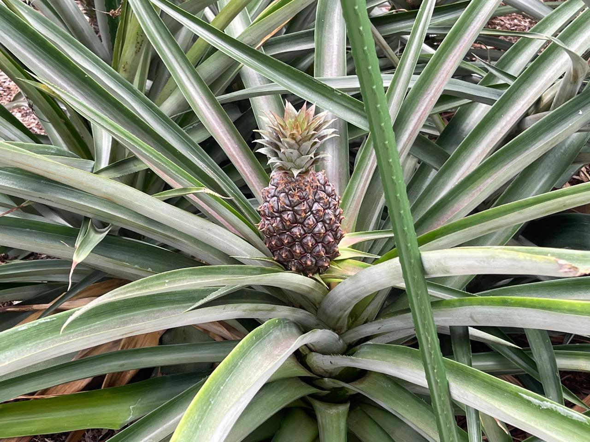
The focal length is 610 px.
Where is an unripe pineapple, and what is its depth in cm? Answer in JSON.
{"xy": [299, 193], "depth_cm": 74.6}
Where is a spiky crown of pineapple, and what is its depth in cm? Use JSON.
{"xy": [294, 138], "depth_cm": 72.8}
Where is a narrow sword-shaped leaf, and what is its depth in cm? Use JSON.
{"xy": [210, 281], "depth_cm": 59.1}
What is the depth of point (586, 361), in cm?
77.5
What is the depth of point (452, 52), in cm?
77.4
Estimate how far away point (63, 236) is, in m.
0.78
